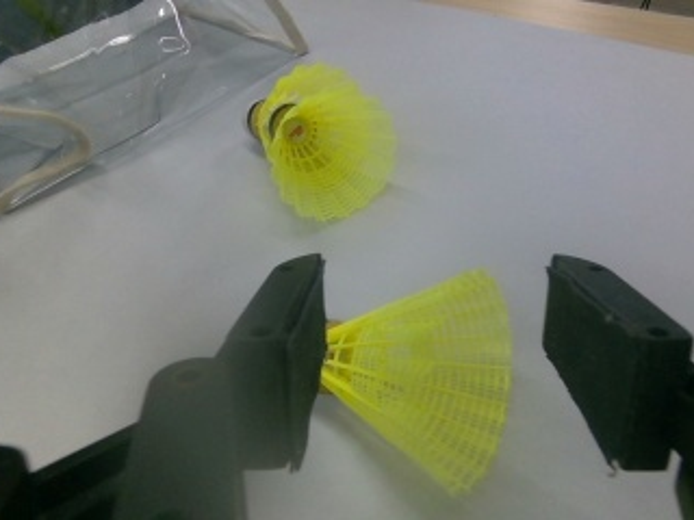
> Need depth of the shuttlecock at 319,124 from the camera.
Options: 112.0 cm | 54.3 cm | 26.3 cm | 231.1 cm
26.3 cm
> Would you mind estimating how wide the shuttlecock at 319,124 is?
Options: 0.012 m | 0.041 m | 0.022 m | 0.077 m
0.077 m
